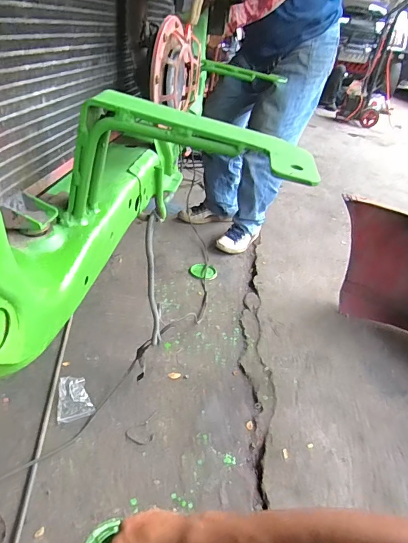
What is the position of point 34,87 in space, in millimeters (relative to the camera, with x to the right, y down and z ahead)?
(-136, -148, 309)

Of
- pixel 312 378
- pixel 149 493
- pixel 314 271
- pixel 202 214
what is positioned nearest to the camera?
pixel 149 493

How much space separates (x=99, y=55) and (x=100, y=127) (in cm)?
20.0

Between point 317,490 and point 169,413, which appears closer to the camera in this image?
point 317,490

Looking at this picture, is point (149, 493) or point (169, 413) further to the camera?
point (169, 413)

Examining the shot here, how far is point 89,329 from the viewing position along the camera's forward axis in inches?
42.91

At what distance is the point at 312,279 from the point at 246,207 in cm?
37.8

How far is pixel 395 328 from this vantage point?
1.208m

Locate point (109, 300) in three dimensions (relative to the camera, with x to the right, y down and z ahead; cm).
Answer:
(-29.7, 9.2, 120.8)

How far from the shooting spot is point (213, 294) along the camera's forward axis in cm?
129.7

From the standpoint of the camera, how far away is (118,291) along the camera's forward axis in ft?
4.126

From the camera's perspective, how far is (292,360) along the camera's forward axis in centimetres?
105.2

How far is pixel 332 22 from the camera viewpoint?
1.264 metres

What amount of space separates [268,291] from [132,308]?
1.528ft

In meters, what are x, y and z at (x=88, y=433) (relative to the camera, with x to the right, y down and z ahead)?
(-0.243, 0.342, 0.811)

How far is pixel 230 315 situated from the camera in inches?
47.92

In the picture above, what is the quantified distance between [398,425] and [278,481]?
1.132ft

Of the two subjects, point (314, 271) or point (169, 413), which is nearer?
point (169, 413)

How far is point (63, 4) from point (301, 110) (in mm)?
1173

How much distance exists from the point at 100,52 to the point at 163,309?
84.9 centimetres

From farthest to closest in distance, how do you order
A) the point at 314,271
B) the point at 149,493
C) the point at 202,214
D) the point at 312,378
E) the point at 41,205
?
1. the point at 202,214
2. the point at 314,271
3. the point at 312,378
4. the point at 149,493
5. the point at 41,205

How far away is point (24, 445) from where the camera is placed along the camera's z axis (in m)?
0.771

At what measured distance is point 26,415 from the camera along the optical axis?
826 mm
